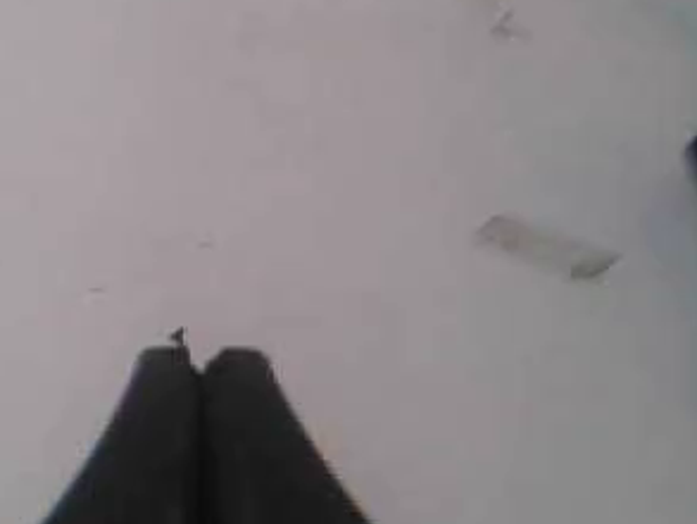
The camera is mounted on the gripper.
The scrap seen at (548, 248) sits 17.1 in from the camera.
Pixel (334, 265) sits 15.0 in from the camera.
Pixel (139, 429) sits 3.9 in from the camera.
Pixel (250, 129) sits 16.4 in from the camera.
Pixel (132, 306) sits 13.1 in from the camera.
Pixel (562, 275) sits 16.8 in from the camera.
